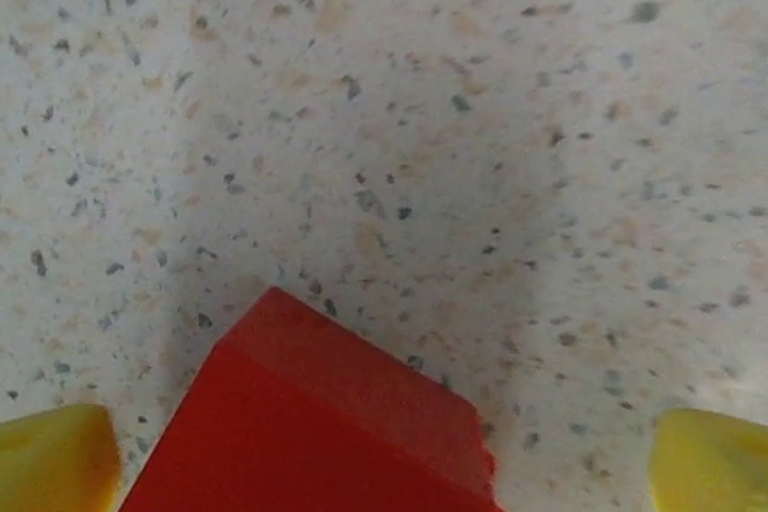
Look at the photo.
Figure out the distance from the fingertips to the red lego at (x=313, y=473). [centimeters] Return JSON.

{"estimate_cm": 1.4}

